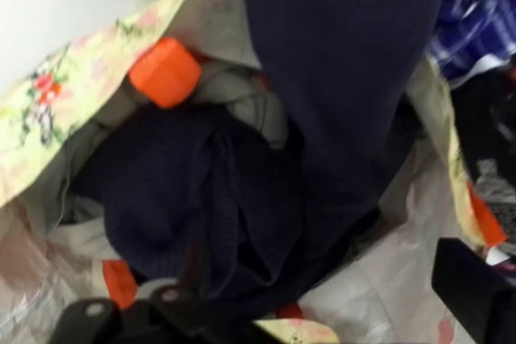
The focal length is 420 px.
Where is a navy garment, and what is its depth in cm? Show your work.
Pixel: (193, 185)
Opposite edges: (111, 137), (283, 265)
Span in the image = √((283 − 111)² + (265 − 137)²) = 214 px
True span ≈ 20.6 cm
Distance = focal length × true span / span in the image = 420 × 20.6 / 214 = 40.4 cm
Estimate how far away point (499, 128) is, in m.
0.37
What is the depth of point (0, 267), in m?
0.38
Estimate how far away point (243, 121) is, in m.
0.42
